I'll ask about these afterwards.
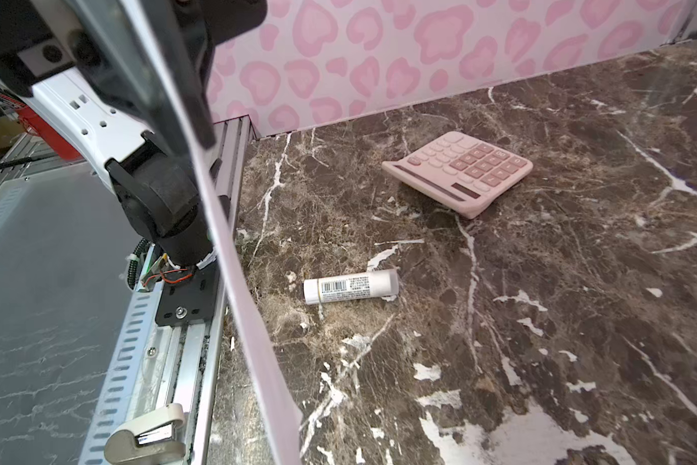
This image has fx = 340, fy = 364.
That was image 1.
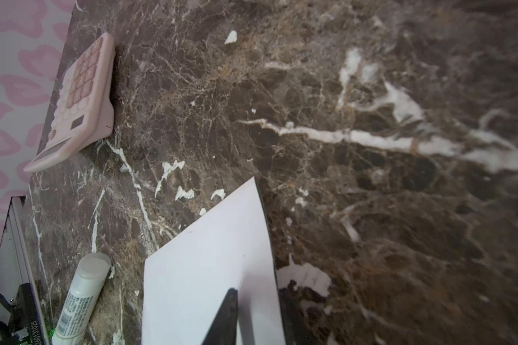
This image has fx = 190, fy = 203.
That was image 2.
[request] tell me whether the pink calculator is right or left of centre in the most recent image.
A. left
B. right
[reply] A. left
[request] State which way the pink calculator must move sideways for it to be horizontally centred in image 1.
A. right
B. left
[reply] B. left
